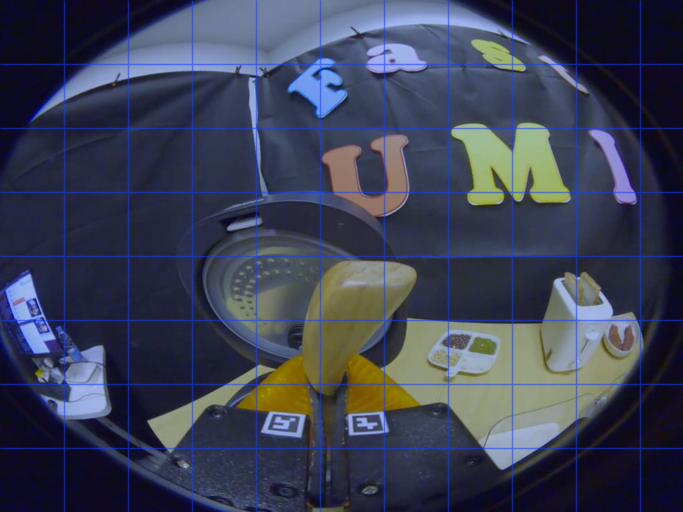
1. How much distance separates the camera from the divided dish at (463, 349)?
45.1 cm
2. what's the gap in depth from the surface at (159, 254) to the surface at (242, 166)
17.0 cm
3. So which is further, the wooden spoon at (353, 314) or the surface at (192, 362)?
the surface at (192, 362)
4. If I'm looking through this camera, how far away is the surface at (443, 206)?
64.5 cm
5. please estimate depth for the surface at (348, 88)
65.2 cm
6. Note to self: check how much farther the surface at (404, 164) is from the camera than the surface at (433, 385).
29.1 cm
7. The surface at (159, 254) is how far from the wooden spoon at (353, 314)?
86.8 cm
